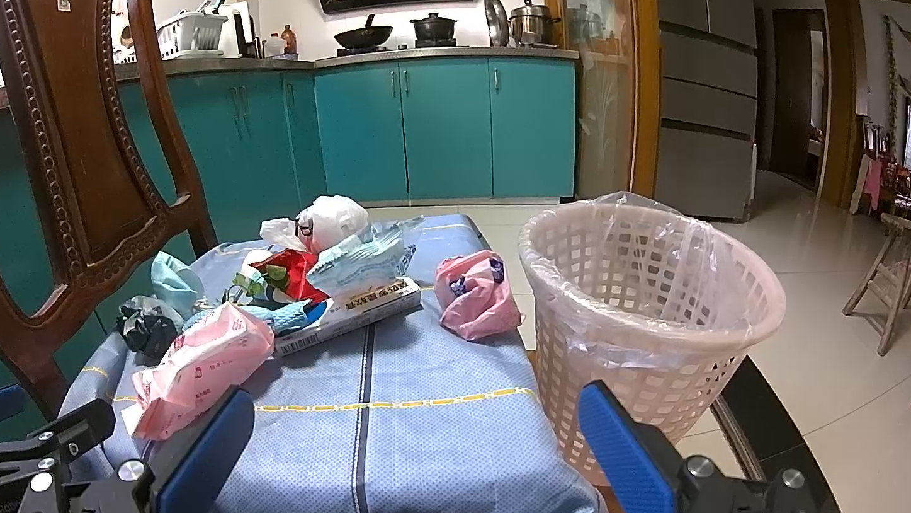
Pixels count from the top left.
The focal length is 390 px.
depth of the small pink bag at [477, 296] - 29.6 centimetres
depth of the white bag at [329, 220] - 36.0 centimetres
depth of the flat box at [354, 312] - 32.5 centimetres
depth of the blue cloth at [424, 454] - 21.6 centimetres
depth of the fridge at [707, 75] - 129.2 centimetres
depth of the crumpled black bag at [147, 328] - 30.1 centimetres
